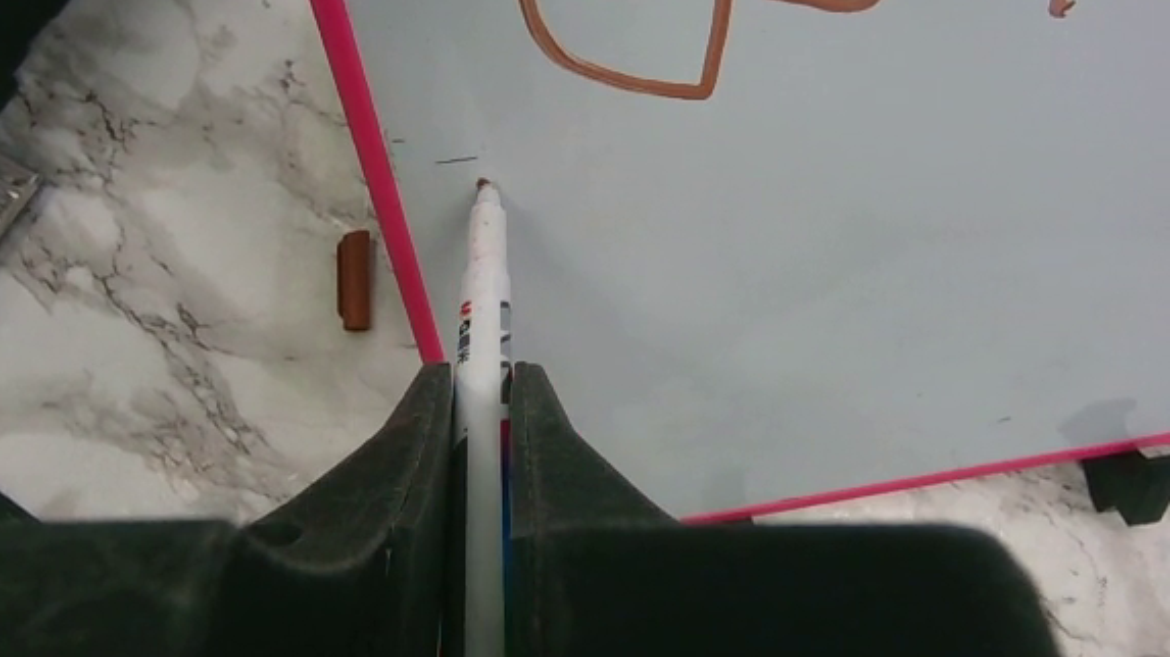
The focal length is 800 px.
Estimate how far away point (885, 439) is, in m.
0.280
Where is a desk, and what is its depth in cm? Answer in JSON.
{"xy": [170, 296], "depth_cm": 34.4}
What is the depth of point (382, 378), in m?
0.334
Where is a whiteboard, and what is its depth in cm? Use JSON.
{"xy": [844, 235], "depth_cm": 20.5}
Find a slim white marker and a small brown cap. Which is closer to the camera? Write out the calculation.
Slim white marker: at (482, 296), depth ≈ 15.0 cm
Small brown cap: at (354, 280), depth ≈ 33.4 cm
Depths: 15.0 < 33.4
Closer to the camera: slim white marker
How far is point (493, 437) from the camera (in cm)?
12.3
